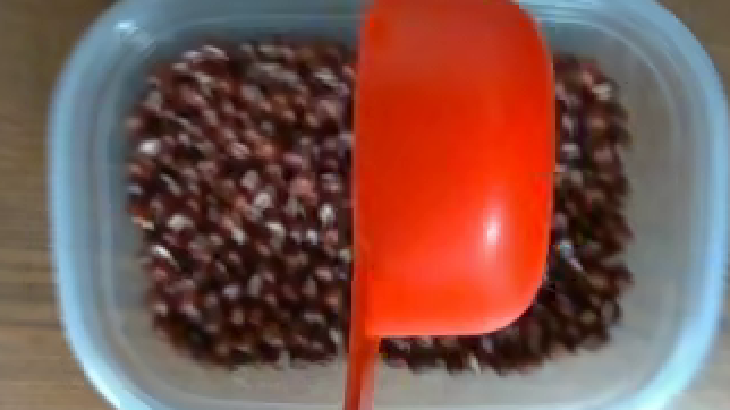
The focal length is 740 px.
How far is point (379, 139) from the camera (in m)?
0.092
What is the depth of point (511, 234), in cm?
9.2
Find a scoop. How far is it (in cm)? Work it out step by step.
Pixel: (456, 84)
Endpoints: (354, 224), (547, 231)
Size in pixels = sqrt((547 - 354)^2 + (231 - 224)^2) = 193 px
Actual size ≈ 2.5 cm
Distance = focal length * actual size / size in pixels = 740 * 2.5 / 193 = 9.6 cm
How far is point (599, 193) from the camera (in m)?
0.207
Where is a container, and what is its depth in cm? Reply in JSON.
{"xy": [563, 408], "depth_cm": 18.6}
